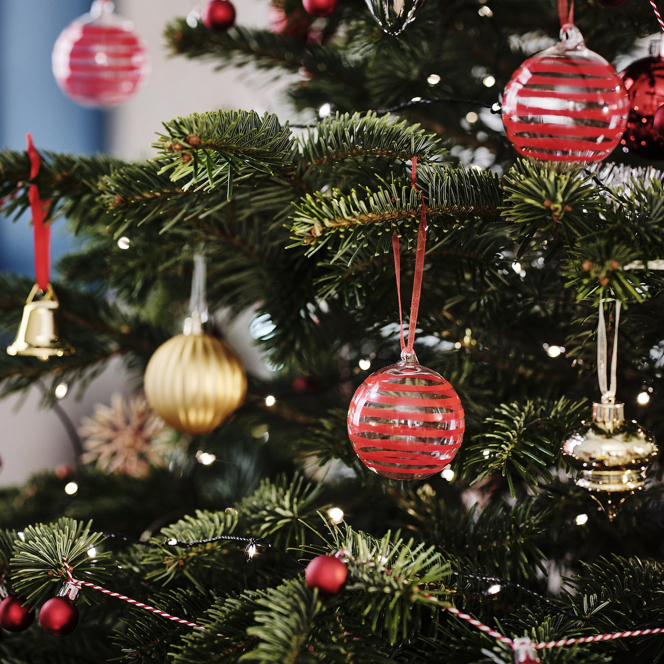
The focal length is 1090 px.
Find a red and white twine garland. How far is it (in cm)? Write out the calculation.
Position in the image: (128, 599)
Edges: (64, 568), (220, 636)
Apparent span = sqrt((220 - 64)^2 + (636 - 568)^2) = 170 px
True span: about 9.7 cm
Depth = focal length * true span / apparent span = 1090 * 9.7 / 170 = 62.2 cm
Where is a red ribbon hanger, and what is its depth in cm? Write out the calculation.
Position in the image: (418, 268)
Edges: (406, 354), (416, 157)
Apparent span = sqrt((416 - 406)^2 + (354 - 157)^2) = 197 px
True span: about 11.3 cm
Depth = focal length * true span / apparent span = 1090 * 11.3 / 197 = 62.5 cm
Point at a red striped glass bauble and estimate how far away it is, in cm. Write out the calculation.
Position in the image: (565, 106)
Edges: (553, 167), (579, 32)
Apparent span = sqrt((579 - 553)^2 + (167 - 32)^2) = 137 px
True span: about 7.3 cm
Depth = focal length * true span / apparent span = 1090 * 7.3 / 137 = 58.1 cm
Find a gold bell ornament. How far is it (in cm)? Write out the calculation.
Position in the image: (42, 290)
Edges: (28, 133), (41, 358)
Apparent span = sqrt((41 - 28)^2 + (358 - 133)^2) = 225 px
True span: about 16.0 cm
Depth = focal length * true span / apparent span = 1090 * 16.0 / 225 = 77.5 cm
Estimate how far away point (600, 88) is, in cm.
57.1
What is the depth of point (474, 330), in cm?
75.3
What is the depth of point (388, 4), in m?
0.650
